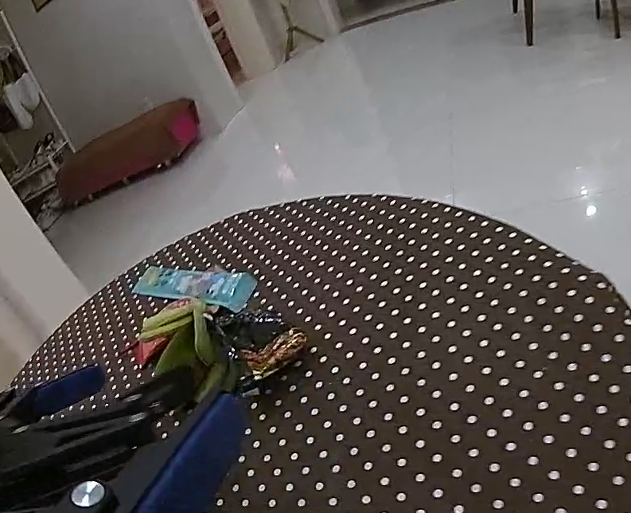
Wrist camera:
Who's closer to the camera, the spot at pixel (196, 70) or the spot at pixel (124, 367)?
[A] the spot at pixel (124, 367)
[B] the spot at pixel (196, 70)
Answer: [A] the spot at pixel (124, 367)
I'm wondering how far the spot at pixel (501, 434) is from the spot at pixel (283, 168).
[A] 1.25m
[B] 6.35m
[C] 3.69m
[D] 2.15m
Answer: [D] 2.15m
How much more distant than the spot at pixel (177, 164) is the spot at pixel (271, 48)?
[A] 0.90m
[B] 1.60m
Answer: [A] 0.90m
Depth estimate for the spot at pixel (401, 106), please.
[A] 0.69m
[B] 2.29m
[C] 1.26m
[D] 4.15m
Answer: [B] 2.29m
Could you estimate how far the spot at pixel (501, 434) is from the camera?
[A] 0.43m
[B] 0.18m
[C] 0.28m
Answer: [B] 0.18m
